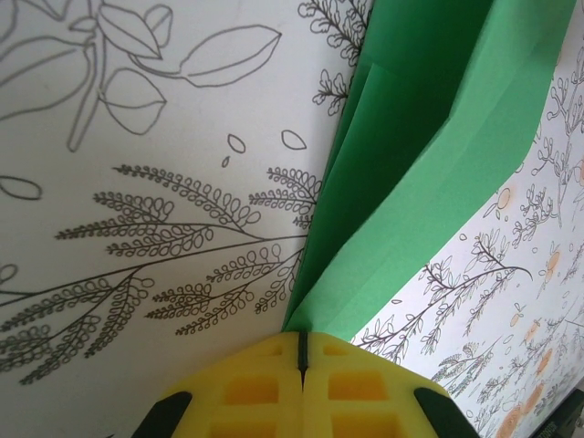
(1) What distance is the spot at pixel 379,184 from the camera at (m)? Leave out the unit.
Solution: 0.088
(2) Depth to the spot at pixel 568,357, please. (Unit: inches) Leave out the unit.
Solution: 12.0
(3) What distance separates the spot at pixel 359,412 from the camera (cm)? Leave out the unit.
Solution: 5.8
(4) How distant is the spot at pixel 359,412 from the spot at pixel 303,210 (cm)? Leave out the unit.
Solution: 4.3
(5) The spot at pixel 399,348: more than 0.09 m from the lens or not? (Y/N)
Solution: Y
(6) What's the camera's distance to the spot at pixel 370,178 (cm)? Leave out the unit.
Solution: 8.7
